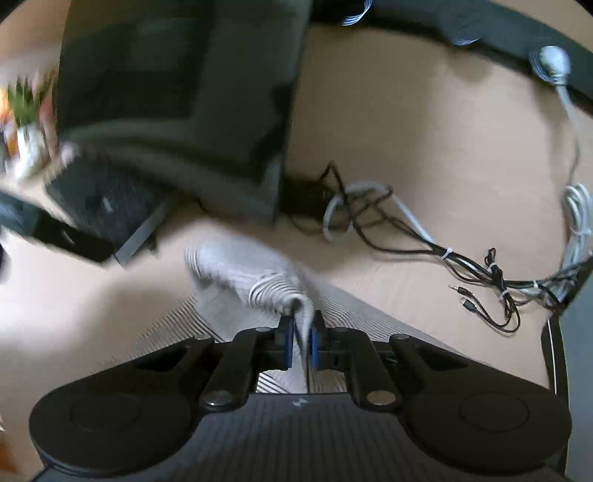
Question: Not the pixel distance, the real one: how far is the spot at pixel [432, 462] from the spot at pixel [348, 27] in mm?
Answer: 429

Question: Not the pixel distance, the real one: how far is the spot at pixel [479, 419] from the spot at pixel [245, 163] in mm?
Answer: 231

Question: Not the pixel distance, the real one: how far is the spot at pixel [186, 109] from the spot at pixel [247, 423] in mm?
Answer: 275

Question: distance from camera to the spot at pixel [245, 163] in mm?
Answer: 229

Question: Which lies at a shorter distance from the camera: the spot at pixel [247, 423] or the spot at pixel [398, 217]?
Answer: spot at pixel [247, 423]

Question: Depth comparison between the spot at pixel [479, 419] and the spot at pixel [186, 109]: which is farther?
Answer: spot at pixel [186, 109]

Question: How much distance separates the camera from the spot at pixel [348, 27] in mm?
Answer: 291

Question: Please tell me the depth of the spot at pixel [432, 462] as seen from the camera. Answer in mm.
Answer: 36

